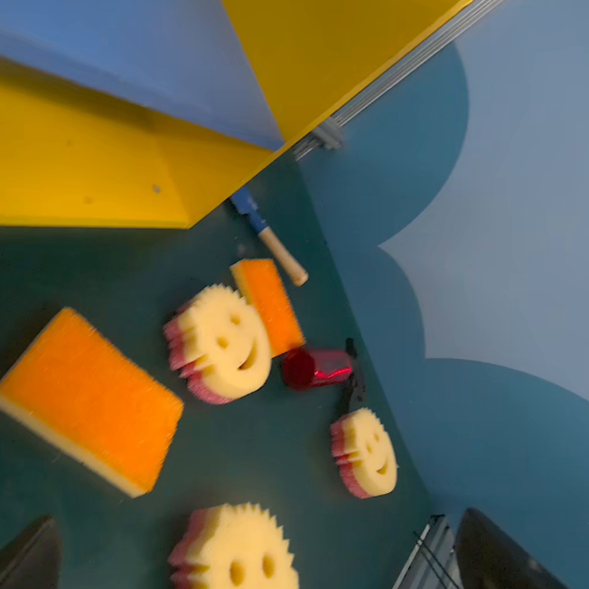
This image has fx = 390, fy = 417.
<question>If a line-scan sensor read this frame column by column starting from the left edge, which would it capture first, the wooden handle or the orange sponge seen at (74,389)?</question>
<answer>The orange sponge</answer>
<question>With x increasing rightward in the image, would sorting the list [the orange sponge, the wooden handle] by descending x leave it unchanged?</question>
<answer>No</answer>
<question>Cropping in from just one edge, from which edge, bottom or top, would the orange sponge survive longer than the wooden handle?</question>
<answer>Top</answer>
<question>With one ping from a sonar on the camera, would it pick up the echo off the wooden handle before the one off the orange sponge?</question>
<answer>No</answer>
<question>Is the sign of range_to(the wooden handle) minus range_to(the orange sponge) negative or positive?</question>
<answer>Positive</answer>
